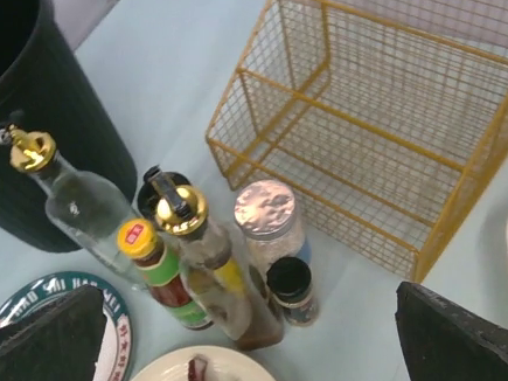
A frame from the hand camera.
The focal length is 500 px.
1. Counting items across the picture from one side, which side, left or right, should you count from for the gold pourer at (34,147) to be counted after the cap at (138,239)?
Right.
2. In a left-right flipped copy of this picture, which side would the black-lidded jar at (289,274) be on relative to the bottle at (87,206), right or left?
Left.
3. If you stood behind the camera looking the way it points, which hand would be on the side of the bottle at (87,206): left or right?
Left.
4. With zero at the image's left edge, would a horizontal ruler reading at the gold pourer at (34,147) exceed one at the black-lidded jar at (289,274)?
No.
